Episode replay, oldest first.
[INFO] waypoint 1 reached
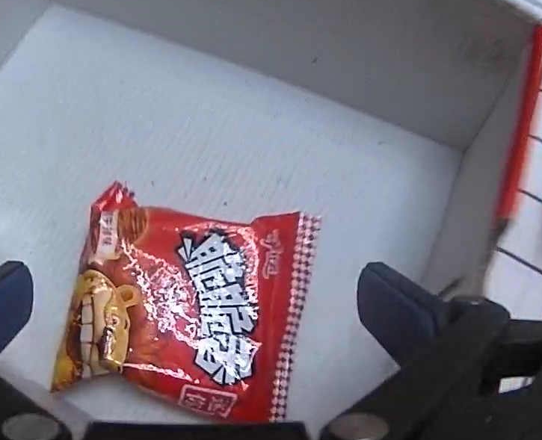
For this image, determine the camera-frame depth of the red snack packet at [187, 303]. around 0.226 meters
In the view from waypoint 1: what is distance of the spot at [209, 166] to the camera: around 0.285 meters
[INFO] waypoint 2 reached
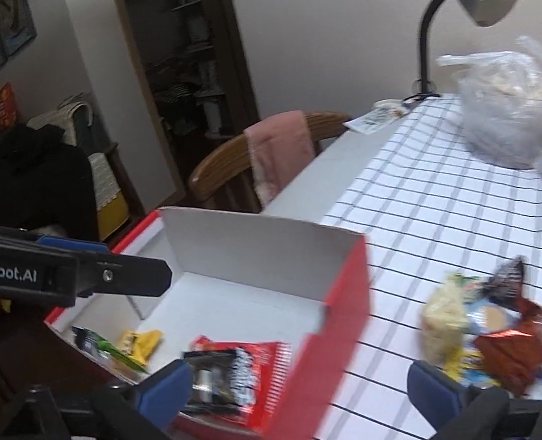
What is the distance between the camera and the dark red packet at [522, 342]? around 0.261 meters
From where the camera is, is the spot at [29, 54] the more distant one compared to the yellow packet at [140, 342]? yes
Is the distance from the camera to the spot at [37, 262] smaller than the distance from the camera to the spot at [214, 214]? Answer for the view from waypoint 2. yes
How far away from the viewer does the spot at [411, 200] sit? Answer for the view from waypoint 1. around 0.281 meters
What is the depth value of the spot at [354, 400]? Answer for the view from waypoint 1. around 0.243 meters
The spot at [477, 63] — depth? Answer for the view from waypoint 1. around 0.232 meters
